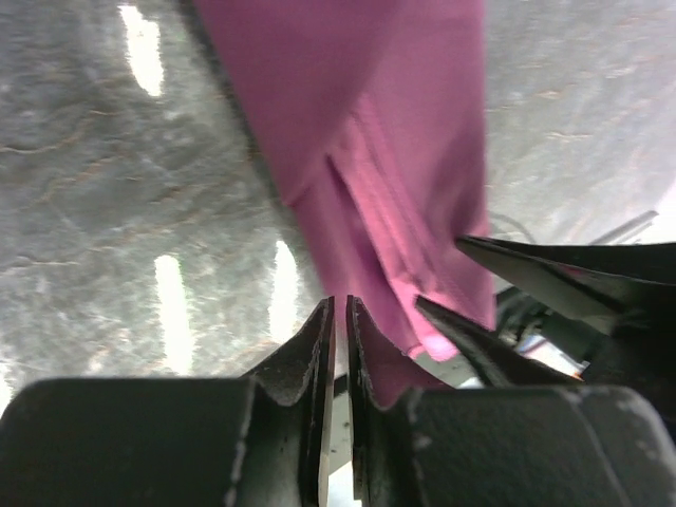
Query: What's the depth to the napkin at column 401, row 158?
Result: The camera is 15.9 cm from the napkin at column 401, row 158.
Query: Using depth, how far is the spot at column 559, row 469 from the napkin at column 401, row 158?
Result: Around 13.9 cm.
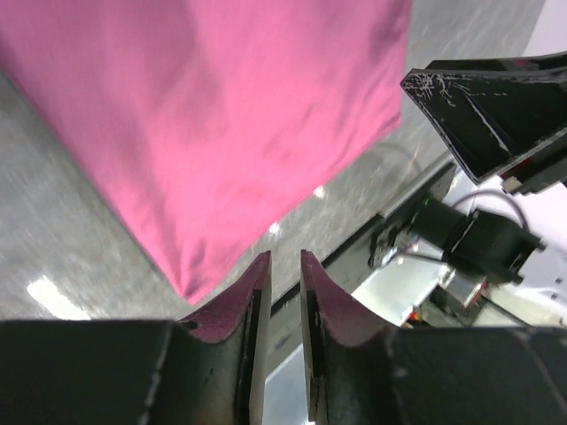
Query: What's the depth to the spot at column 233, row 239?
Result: The camera is 25.4 cm from the spot at column 233, row 239.
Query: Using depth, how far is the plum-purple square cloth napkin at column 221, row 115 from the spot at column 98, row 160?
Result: Around 6.7 cm.
